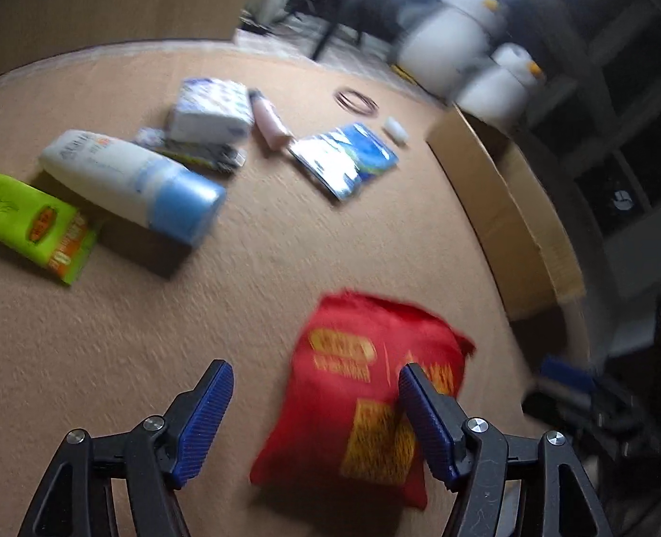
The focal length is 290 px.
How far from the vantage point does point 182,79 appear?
0.215m

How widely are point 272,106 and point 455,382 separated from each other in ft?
0.806

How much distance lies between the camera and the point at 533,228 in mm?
364

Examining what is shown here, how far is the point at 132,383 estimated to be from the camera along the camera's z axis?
113mm

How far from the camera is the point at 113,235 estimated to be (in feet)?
0.450

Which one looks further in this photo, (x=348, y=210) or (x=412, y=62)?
(x=412, y=62)

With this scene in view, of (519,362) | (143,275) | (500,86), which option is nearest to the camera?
(143,275)

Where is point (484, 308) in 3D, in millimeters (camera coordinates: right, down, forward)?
(148, 36, 253)

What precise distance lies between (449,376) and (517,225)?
190 millimetres

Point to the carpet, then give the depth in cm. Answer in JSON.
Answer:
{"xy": [77, 366], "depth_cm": 10.1}

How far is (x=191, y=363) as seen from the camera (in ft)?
0.430

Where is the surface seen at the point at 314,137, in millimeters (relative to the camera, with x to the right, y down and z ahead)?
(-13, -116, 242)

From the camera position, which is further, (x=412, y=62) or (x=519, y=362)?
(x=412, y=62)

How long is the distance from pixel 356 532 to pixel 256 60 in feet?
1.454

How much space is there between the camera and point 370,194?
0.799 ft

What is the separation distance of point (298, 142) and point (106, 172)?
154 mm

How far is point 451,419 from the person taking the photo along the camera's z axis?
0.255 ft

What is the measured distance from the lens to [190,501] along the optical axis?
3.86 inches

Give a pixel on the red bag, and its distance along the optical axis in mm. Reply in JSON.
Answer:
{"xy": [372, 390], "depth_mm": 124}
